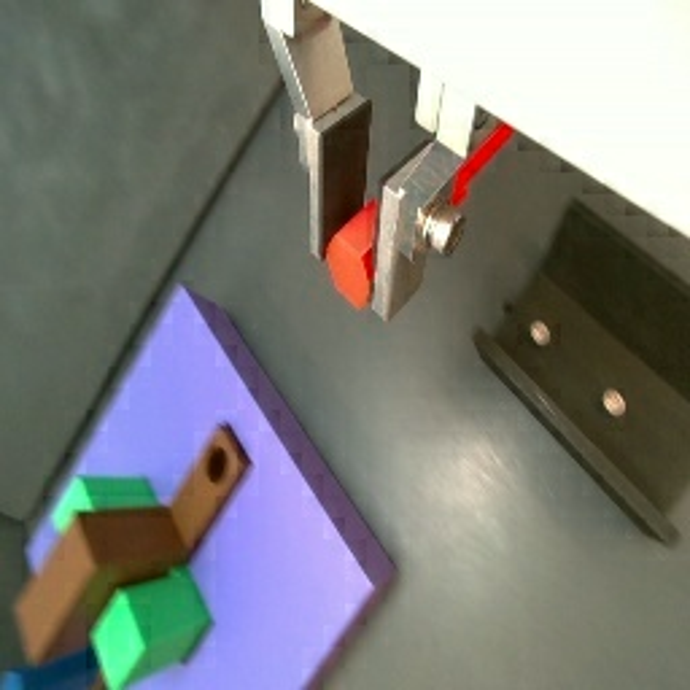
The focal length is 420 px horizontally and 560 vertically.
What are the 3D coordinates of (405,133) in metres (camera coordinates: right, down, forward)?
(0.056, -0.131, 0.342)

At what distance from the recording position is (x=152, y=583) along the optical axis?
26.6 centimetres

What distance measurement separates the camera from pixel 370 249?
14.5cm

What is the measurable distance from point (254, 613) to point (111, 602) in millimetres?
86

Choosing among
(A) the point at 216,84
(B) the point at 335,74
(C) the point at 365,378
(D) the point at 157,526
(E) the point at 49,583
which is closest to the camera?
(B) the point at 335,74

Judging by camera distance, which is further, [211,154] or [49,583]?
[211,154]

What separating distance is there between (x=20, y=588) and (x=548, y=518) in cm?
48.6

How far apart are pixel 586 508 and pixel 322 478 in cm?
16.5

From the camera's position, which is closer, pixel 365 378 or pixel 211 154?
pixel 365 378

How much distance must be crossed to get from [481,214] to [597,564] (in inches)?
7.27

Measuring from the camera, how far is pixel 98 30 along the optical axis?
0.359m

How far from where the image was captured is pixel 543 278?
10.79 inches

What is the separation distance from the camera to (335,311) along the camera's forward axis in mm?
342

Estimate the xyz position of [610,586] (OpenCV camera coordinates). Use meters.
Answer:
(0.156, 0.102, 0.238)

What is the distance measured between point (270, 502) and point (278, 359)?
0.347 feet

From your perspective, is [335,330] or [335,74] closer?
[335,74]

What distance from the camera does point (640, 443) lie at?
238 millimetres

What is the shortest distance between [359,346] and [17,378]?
34.7 cm

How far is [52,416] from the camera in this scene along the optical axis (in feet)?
1.415

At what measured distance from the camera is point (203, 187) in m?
0.409

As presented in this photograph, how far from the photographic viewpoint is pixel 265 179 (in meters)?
0.397

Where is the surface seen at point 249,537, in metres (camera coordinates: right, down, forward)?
(-0.058, 0.094, 0.280)

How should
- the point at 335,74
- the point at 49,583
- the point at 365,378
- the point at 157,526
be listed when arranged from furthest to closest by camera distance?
the point at 365,378, the point at 157,526, the point at 49,583, the point at 335,74
